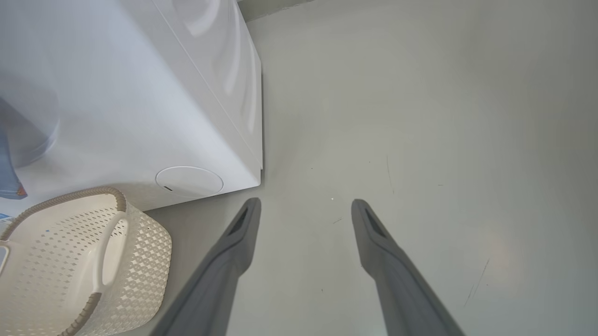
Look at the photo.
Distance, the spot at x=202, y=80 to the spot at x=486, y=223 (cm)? 41.9 centimetres
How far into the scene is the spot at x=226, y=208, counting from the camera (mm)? Close to 427 millimetres.
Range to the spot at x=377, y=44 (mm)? I'd estimate 546 millimetres.
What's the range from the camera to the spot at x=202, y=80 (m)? About 0.276 metres.
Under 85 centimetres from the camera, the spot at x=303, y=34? yes
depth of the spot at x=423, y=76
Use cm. 45.9 centimetres from the camera.
